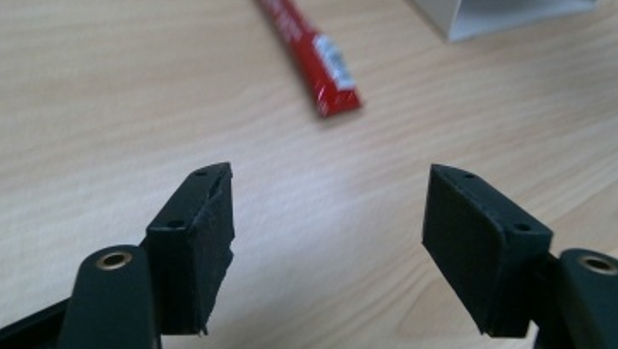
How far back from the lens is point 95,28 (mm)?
197

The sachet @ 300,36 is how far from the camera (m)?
0.198

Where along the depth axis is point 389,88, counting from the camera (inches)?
8.0

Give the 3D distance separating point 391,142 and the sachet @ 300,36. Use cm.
7.5

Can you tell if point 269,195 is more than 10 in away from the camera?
no

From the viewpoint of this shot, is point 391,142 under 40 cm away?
yes

